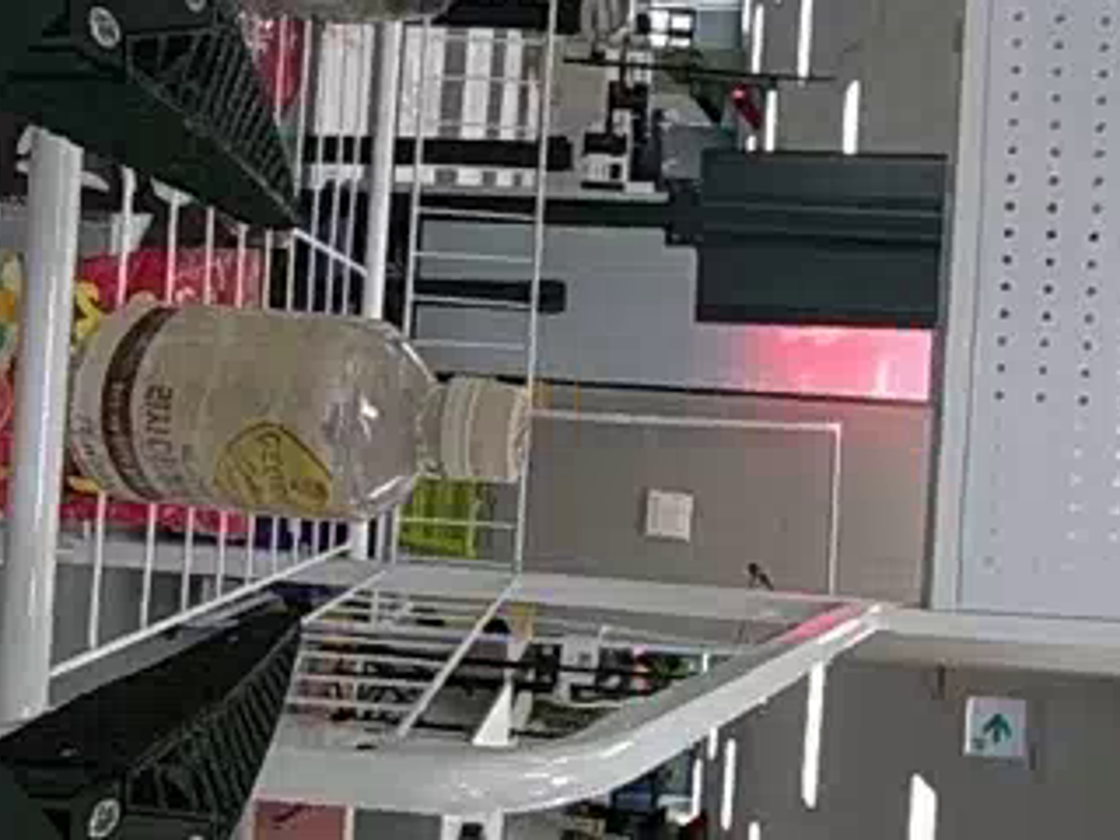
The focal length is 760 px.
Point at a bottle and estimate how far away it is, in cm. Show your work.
Position in the image: (260, 411)
Edge pixels: (70, 396), (527, 433)
Size in pixels = √((527 − 70)² + (433 − 396)²) = 458 px
Actual size ≈ 12.4 cm
Depth = focal length × actual size / size in pixels = 760 × 12.4 / 458 = 20.6 cm
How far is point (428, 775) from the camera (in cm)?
19.5
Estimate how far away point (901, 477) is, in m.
2.029
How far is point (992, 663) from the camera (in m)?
2.026
